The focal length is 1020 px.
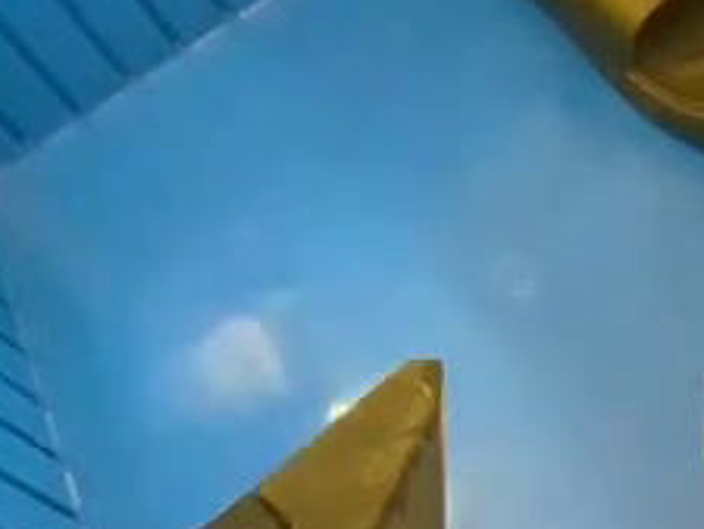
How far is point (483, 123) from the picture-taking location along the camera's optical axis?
0.440 meters

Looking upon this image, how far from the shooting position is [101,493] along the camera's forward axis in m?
0.409

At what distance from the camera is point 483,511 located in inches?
13.54

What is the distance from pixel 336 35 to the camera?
0.505 m

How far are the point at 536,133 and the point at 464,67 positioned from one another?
0.185ft

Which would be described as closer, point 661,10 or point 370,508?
point 370,508

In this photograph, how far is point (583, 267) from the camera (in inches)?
15.06

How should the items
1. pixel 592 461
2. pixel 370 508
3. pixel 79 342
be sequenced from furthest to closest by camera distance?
pixel 79 342, pixel 592 461, pixel 370 508

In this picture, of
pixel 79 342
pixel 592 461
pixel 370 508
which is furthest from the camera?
pixel 79 342

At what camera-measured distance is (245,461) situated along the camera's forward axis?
0.391 m

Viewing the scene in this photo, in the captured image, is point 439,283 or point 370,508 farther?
point 439,283

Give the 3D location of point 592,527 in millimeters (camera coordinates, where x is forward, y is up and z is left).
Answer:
(327, -86, -79)

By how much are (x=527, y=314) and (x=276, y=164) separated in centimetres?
15.0

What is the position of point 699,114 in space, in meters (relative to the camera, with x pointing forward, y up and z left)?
(0.369, 0.057, -0.131)

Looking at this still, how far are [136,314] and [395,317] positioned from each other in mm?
120

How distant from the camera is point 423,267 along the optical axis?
41.1cm

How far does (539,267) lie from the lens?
1.280 feet

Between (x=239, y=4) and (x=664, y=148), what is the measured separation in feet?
0.811

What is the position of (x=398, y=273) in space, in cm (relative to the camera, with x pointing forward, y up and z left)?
(41.4, -0.3, -2.0)

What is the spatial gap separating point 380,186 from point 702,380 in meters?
0.167

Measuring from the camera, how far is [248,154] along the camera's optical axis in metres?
0.484

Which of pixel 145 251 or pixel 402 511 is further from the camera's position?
pixel 145 251

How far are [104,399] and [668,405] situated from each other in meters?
0.228
